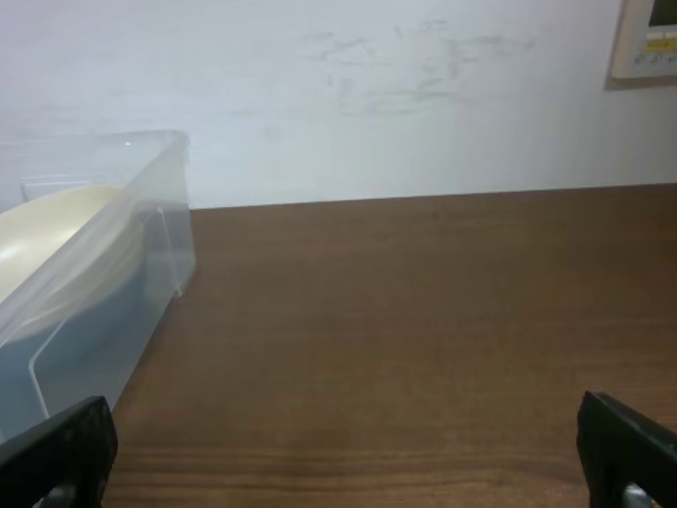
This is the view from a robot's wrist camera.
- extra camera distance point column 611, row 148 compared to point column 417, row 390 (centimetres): 26.4
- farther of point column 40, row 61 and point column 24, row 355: point column 40, row 61
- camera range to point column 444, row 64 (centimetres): 54.0
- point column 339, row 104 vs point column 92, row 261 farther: point column 339, row 104
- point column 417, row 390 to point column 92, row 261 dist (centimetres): 22.8
